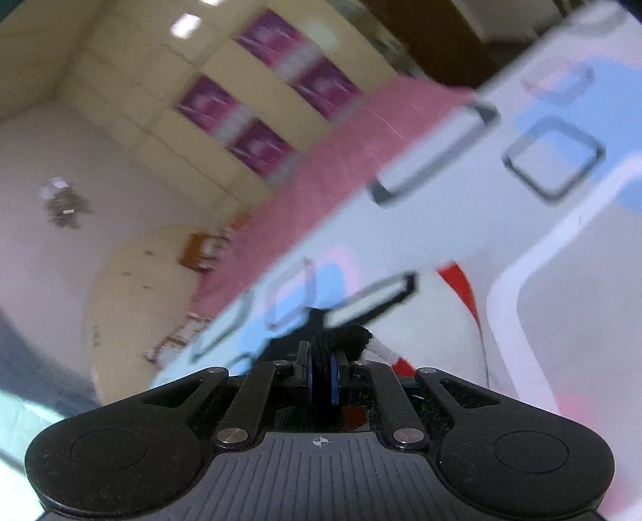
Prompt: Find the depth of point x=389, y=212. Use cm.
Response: Approx. 41.9 cm

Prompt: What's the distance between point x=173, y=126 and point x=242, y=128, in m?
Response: Approx. 0.601 m

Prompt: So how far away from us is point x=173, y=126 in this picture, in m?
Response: Approx. 2.026 m

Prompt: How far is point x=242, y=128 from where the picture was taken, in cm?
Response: Approx. 214.8 cm

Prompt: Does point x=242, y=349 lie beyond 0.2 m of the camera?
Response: Yes

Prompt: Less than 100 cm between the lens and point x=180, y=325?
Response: No

